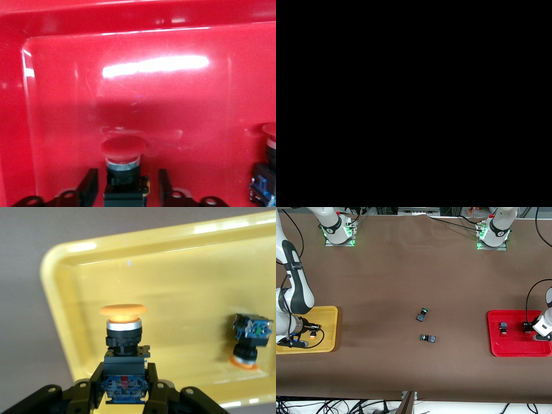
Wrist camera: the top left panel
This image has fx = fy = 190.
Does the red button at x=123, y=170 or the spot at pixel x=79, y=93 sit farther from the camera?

the spot at pixel x=79, y=93

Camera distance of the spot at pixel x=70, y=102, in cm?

17.0 cm

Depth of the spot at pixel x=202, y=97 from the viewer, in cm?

16.6 cm

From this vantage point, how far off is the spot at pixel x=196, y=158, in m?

0.170 m

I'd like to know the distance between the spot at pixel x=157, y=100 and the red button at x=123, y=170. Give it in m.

0.067 m

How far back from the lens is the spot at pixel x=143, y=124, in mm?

170 mm

